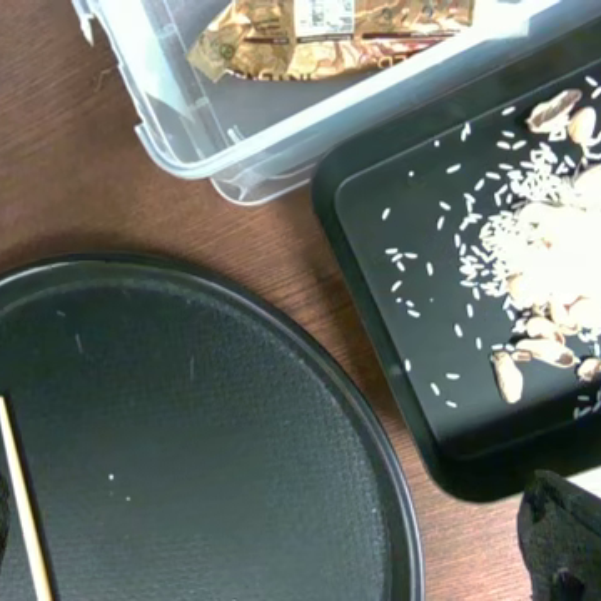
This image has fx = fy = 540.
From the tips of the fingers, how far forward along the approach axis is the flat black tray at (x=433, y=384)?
7.0 in along the approach axis.

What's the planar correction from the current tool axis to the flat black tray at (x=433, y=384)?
You'd move 3.6 in right and 3.7 in down.

